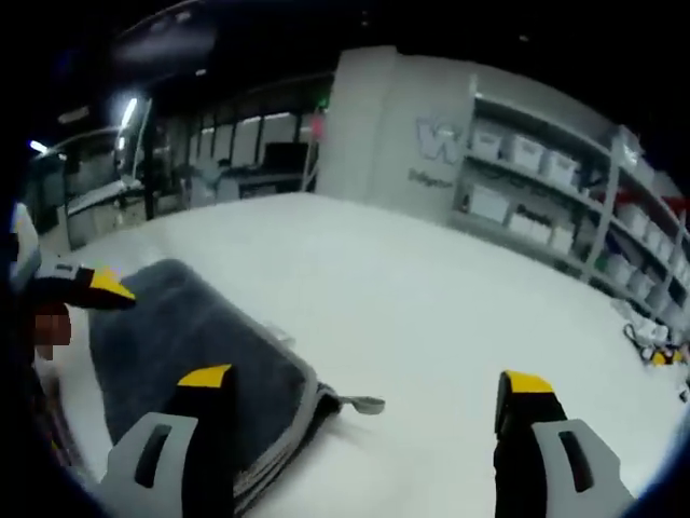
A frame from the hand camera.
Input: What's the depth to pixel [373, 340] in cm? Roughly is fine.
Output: 25
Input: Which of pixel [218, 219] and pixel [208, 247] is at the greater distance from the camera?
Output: pixel [218, 219]
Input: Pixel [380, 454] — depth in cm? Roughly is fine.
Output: 13
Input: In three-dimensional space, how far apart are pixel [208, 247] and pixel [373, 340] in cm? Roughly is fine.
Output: 37
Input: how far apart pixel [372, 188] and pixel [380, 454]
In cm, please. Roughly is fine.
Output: 267
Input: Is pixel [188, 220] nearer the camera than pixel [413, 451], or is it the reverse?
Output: pixel [413, 451]
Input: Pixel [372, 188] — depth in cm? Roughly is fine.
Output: 257
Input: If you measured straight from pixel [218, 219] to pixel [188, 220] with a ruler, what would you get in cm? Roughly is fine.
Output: 10
